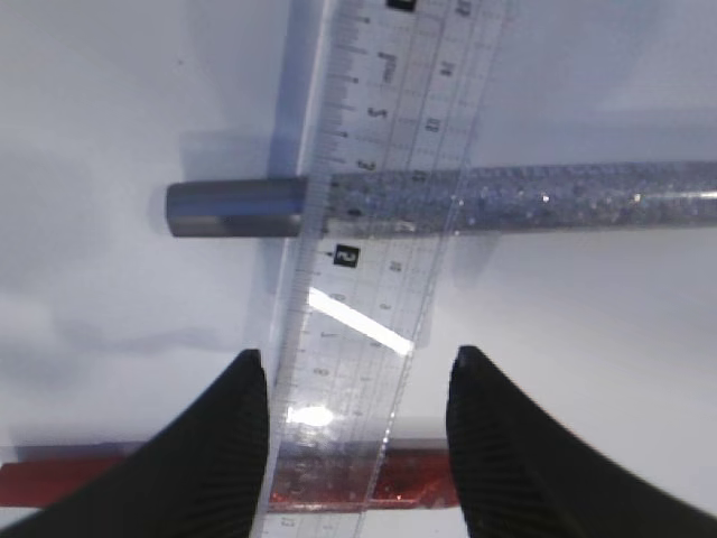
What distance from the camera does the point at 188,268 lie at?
0.133 m

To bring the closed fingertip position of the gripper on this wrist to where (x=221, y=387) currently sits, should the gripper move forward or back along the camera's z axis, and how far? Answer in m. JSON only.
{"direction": "back", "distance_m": 0.024}

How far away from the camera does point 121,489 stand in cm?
6.9

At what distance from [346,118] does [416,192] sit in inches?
0.78

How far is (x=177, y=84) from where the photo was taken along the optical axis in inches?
4.49

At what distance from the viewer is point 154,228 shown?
128 mm

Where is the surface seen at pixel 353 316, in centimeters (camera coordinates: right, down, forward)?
(-0.2, 1.5, 12.0)

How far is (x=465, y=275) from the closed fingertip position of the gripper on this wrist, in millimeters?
35

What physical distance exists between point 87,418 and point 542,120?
0.140 metres

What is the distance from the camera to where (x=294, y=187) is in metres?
0.115

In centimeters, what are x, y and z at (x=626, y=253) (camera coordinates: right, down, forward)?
(6.3, 0.1, 13.2)

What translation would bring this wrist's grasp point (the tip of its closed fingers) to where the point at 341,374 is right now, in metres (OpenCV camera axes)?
(-0.003, 0.004, 0.005)

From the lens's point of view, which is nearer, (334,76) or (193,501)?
(193,501)

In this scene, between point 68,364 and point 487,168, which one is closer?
point 487,168

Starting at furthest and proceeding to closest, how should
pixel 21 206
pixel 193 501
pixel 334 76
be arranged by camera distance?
pixel 21 206 > pixel 334 76 > pixel 193 501

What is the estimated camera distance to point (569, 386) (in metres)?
0.149

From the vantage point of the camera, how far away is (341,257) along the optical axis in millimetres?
114

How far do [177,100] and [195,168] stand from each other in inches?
0.59

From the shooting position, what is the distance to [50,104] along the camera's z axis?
4.55 inches

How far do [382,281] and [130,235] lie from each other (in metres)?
0.060

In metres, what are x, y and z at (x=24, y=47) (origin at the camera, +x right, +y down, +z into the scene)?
(-0.067, -0.040, 0.111)

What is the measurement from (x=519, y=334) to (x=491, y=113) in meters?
0.058

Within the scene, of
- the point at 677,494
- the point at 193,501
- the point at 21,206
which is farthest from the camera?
the point at 677,494

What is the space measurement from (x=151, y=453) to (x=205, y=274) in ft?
0.197

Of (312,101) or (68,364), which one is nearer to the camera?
(312,101)

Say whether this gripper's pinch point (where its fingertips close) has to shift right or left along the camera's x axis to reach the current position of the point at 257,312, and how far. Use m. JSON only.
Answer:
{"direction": "left", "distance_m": 0.025}

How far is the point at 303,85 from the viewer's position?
0.375ft
